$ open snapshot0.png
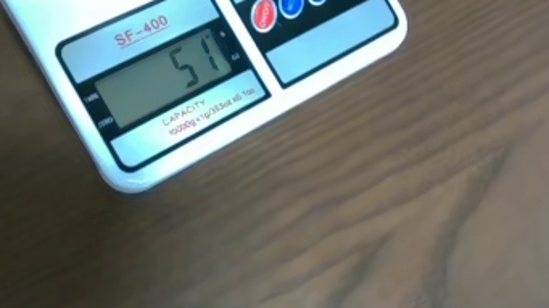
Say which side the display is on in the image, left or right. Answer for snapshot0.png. Left
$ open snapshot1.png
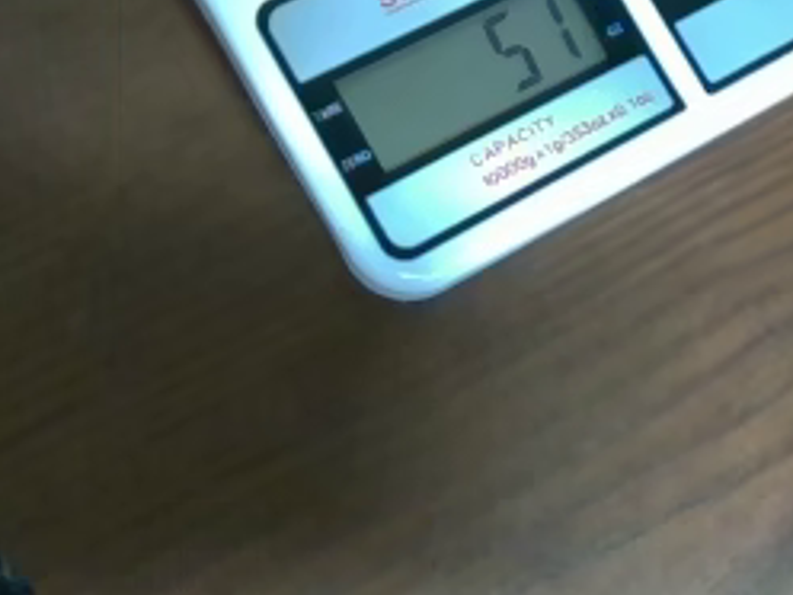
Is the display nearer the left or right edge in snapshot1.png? Right
